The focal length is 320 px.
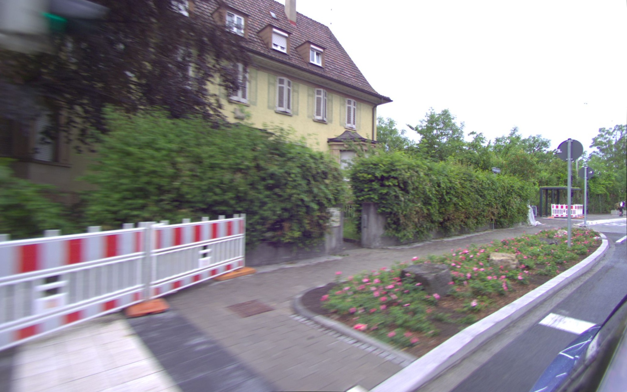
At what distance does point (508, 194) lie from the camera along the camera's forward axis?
15248 millimetres

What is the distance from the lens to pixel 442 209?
11157mm

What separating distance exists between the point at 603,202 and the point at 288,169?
5152 centimetres

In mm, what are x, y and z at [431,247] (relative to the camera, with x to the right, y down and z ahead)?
(3549, 1534, 9401)

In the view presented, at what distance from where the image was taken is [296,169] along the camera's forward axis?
6.75 m

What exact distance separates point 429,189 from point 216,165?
22.0 feet

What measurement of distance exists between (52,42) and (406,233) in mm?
9493

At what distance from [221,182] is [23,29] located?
4.20 m

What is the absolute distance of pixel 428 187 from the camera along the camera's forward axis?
10036 mm

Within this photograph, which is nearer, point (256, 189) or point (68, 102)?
point (256, 189)

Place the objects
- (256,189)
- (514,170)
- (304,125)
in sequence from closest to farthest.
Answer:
(256,189)
(304,125)
(514,170)

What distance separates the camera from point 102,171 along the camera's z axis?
15.9 feet

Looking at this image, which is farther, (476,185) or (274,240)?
(476,185)

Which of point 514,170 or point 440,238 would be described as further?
point 514,170

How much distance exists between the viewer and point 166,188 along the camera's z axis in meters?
5.11

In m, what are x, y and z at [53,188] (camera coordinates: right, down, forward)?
(-4.06, -0.06, 5.15)

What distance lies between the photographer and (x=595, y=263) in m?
7.27

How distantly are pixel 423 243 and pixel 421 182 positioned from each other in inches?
75.5

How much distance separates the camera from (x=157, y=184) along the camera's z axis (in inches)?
198

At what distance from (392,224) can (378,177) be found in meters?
1.40

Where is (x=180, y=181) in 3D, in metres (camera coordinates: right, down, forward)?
(-2.04, -0.17, 5.16)

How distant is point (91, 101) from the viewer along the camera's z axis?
640cm

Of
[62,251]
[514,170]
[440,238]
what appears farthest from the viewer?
[514,170]
